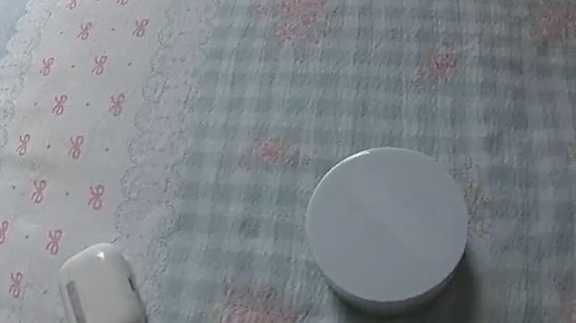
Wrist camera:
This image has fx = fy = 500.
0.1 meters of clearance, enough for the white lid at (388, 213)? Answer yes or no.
yes
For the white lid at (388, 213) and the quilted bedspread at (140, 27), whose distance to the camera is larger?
quilted bedspread
